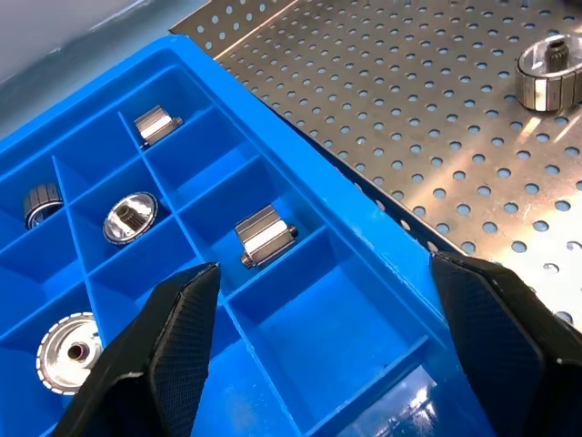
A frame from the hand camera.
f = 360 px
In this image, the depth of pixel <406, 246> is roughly 11 cm.
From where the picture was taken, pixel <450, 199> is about 20 cm away.
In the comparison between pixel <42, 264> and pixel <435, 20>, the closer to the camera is pixel <42, 264>.
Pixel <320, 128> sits 25 cm from the camera.
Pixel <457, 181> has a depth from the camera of 20 cm.
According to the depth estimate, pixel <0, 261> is 20 cm from the camera.
